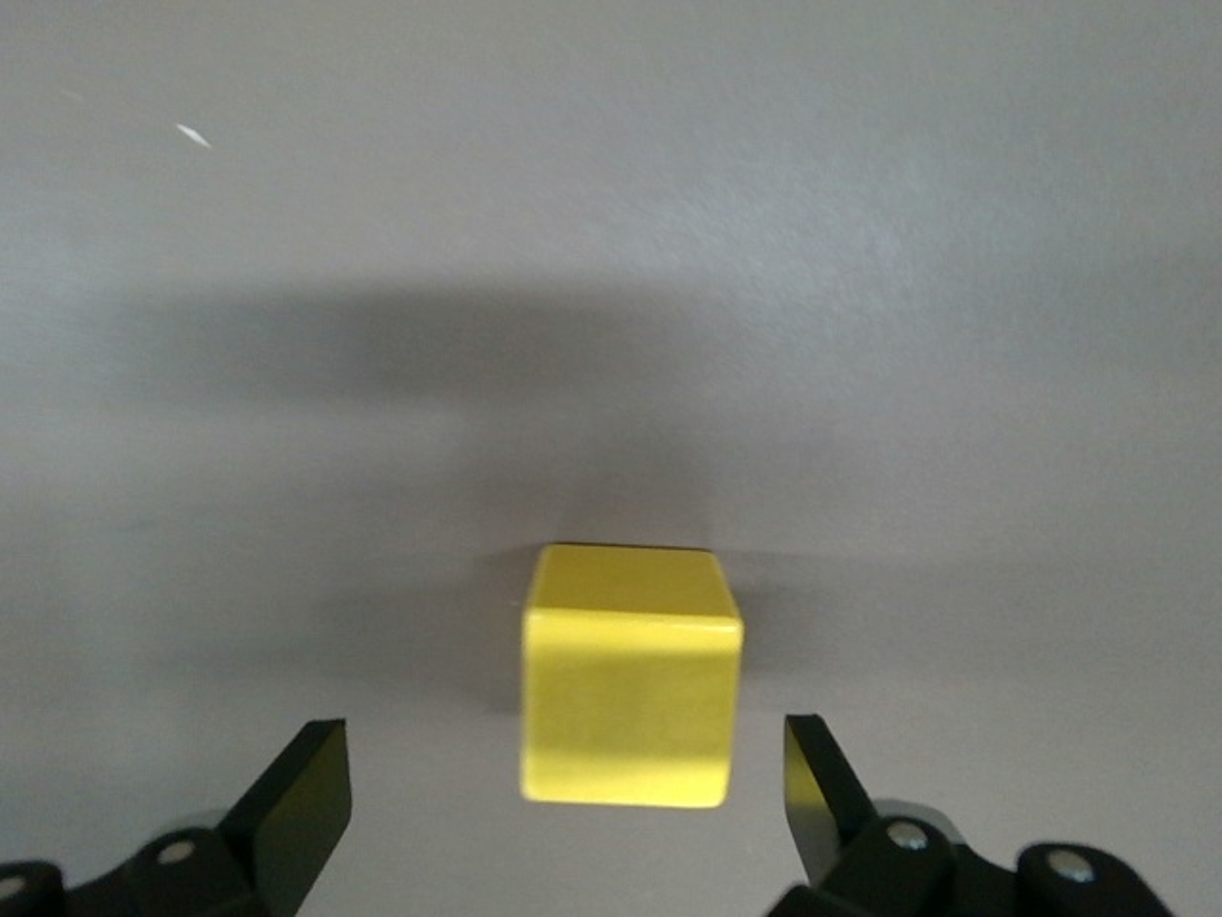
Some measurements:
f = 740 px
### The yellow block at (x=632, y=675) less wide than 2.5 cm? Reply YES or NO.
NO

